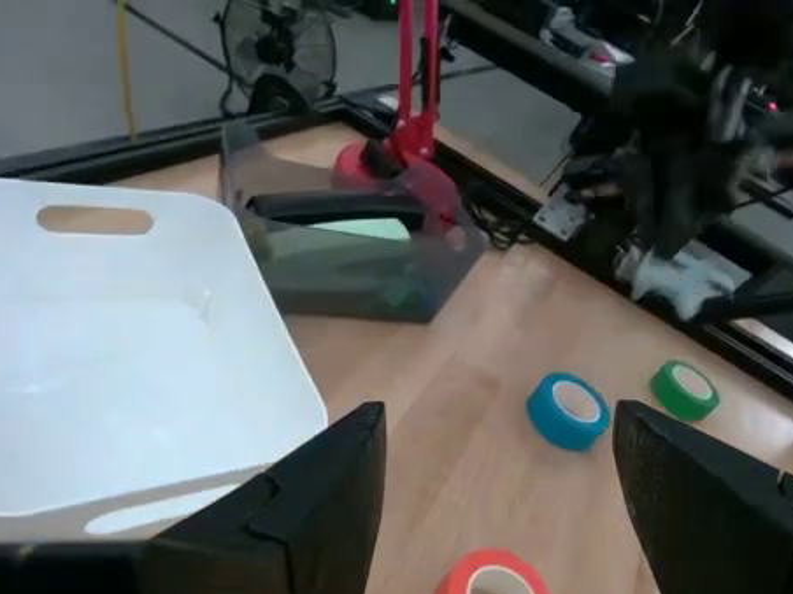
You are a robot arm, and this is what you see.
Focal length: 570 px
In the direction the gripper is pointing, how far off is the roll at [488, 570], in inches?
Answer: Approx. 5.7in.
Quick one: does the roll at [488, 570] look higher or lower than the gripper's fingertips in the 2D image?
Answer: Lower.
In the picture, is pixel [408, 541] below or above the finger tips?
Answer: Below.
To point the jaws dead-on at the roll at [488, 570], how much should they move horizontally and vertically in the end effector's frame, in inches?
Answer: Right: 0.5in and down: 6.9in.
